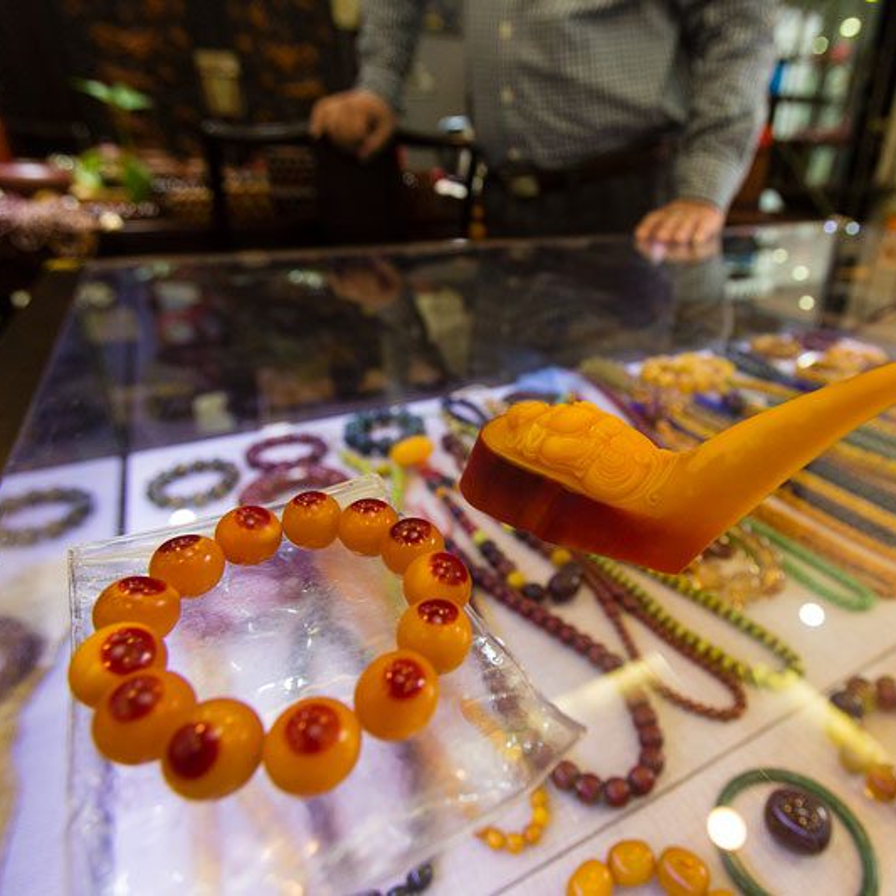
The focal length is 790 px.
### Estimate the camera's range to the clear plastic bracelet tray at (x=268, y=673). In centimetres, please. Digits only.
17.4

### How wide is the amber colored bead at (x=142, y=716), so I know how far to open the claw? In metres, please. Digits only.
0.021

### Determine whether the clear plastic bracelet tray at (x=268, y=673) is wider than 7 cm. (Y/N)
Y

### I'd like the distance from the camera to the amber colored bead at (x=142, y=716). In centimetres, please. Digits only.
14.7

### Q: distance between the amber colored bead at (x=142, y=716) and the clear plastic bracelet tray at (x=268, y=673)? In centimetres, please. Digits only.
3.1

